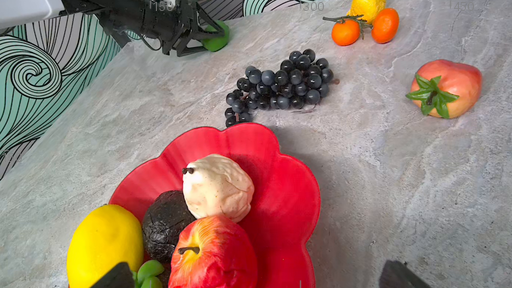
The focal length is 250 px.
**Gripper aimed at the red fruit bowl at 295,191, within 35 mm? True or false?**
False

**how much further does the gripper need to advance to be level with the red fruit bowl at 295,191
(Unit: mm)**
127 mm

